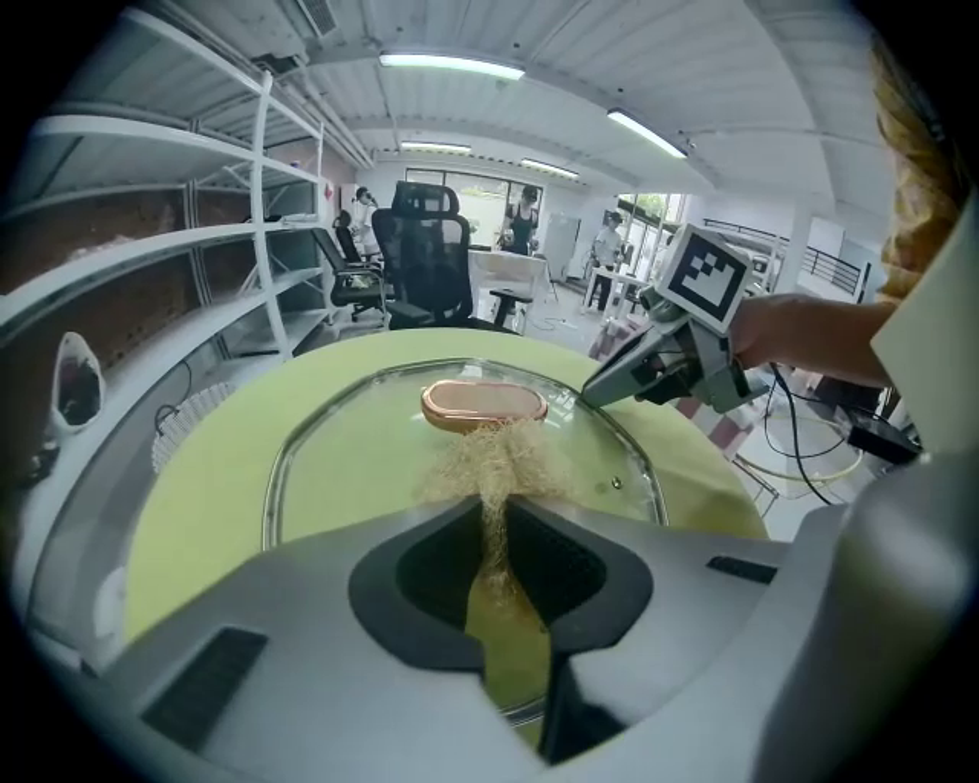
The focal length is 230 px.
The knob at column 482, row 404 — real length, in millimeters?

Looks like 73 mm.

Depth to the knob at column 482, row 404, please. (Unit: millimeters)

130 mm.

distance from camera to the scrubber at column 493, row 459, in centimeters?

Looks like 12.0 cm.

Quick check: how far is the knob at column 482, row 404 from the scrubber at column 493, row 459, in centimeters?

Roughly 3.1 cm in a straight line.

